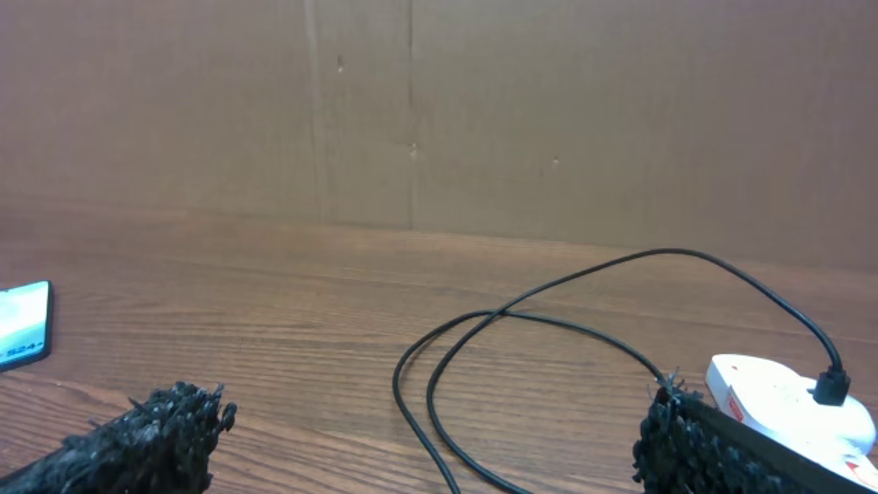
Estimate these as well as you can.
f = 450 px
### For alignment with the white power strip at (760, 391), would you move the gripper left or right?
right

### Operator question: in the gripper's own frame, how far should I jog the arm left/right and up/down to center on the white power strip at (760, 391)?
8.3 in right; 5.3 in down

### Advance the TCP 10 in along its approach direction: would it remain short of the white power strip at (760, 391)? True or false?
false

